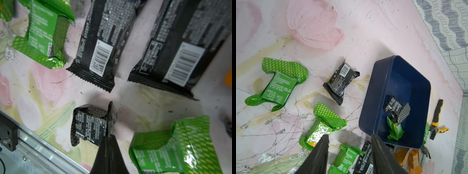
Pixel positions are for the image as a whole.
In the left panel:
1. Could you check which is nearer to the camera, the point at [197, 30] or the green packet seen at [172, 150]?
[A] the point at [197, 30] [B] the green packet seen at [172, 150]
A
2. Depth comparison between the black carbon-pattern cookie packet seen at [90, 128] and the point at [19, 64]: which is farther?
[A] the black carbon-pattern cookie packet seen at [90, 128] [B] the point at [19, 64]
B
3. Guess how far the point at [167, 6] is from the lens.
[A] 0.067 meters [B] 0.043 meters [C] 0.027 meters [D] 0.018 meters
A
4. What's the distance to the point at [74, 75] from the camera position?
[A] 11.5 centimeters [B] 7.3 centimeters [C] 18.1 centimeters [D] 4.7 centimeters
A
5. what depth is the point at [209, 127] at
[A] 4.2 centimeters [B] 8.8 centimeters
B
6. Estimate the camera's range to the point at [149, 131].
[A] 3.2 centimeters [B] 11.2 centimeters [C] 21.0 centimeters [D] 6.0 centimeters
B
